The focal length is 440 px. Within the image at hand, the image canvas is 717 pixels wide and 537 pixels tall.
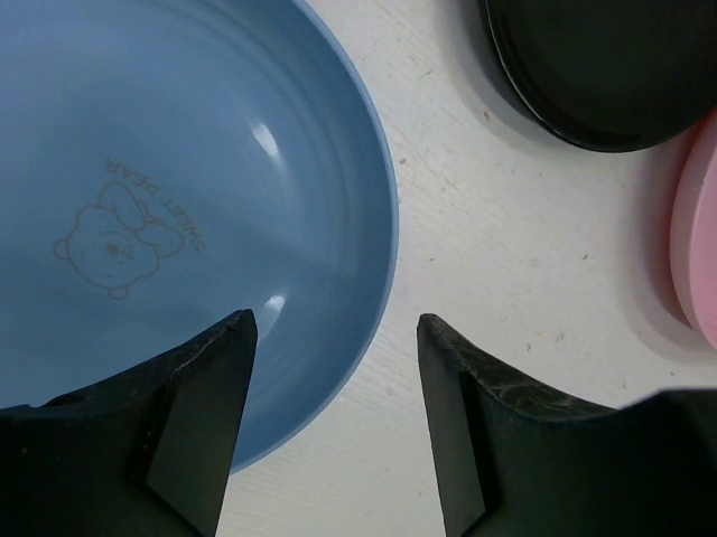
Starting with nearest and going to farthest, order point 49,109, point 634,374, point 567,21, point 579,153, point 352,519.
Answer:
point 49,109
point 567,21
point 579,153
point 352,519
point 634,374

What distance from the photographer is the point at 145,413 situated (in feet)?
0.240

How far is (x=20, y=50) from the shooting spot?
5.41 inches

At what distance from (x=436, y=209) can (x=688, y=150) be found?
14.4 centimetres

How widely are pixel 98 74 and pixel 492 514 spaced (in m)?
0.167

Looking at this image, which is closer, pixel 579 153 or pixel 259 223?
pixel 259 223

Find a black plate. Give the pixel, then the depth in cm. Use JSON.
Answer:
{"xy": [605, 67], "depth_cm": 19.0}

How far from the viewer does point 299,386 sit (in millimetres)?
182

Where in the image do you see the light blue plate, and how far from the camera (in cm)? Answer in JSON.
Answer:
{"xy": [169, 201], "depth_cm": 16.2}

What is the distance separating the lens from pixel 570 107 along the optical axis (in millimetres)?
183

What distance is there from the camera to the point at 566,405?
0.069m

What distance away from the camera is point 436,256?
202mm

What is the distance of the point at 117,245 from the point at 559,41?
7.66 inches

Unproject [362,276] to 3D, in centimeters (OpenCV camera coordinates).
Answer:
(0.5, 0.2, 17.6)

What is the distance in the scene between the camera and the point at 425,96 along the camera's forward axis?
0.180m

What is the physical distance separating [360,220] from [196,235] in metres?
0.063

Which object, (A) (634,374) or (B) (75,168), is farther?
(A) (634,374)

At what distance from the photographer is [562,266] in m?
0.224

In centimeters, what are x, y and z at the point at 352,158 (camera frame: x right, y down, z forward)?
(0.1, -4.3, 16.4)
